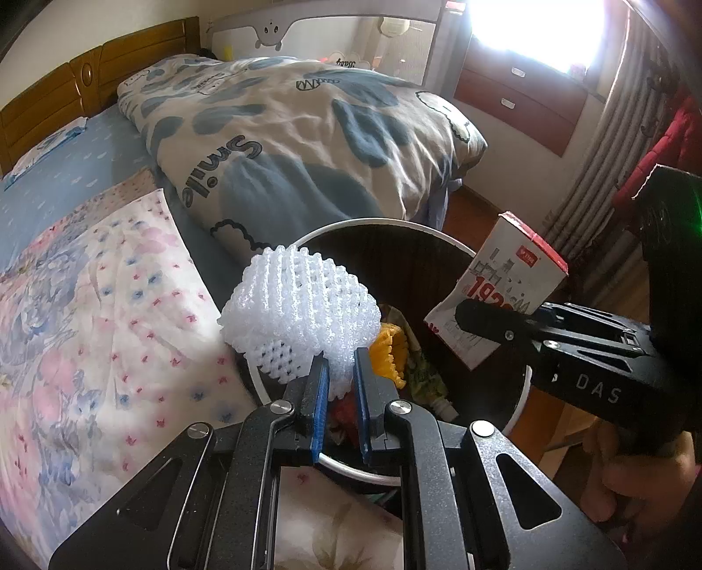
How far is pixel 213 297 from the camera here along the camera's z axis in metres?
0.299

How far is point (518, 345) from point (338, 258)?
164 millimetres

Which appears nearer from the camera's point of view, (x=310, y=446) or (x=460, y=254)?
(x=310, y=446)

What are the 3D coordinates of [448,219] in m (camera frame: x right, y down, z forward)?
(0.578, -0.360, 1.301)

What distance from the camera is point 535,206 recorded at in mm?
1084

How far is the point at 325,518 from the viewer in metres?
0.104

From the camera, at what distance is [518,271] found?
0.115 meters

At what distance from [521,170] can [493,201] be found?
26.7cm

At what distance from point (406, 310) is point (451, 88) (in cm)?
63.7

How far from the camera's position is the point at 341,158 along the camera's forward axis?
326mm

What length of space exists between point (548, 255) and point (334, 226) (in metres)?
0.161

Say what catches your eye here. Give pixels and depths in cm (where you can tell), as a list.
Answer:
- quilt (298, 131): 34.6 cm
- window (530, 35)

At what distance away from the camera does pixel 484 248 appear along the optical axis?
12.6 centimetres

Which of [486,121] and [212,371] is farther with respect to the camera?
[486,121]

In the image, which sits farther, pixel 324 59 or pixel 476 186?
pixel 476 186

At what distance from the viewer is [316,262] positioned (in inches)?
5.39

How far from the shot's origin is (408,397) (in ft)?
0.719

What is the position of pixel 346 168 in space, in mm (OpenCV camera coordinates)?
(12, -153, 321)
